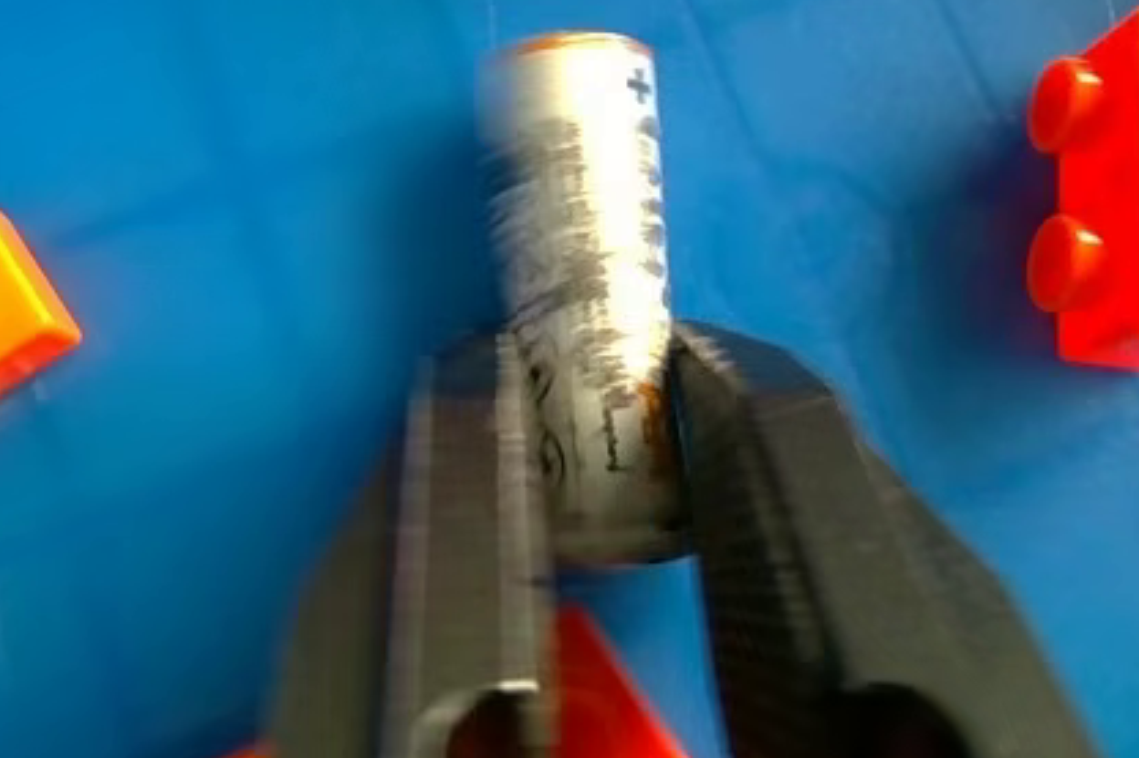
Prompt: Report the longest visible dimension of the battery. Report lengths in cm. No need to be exact. Tell me briefly.
Response: Looks like 5 cm.

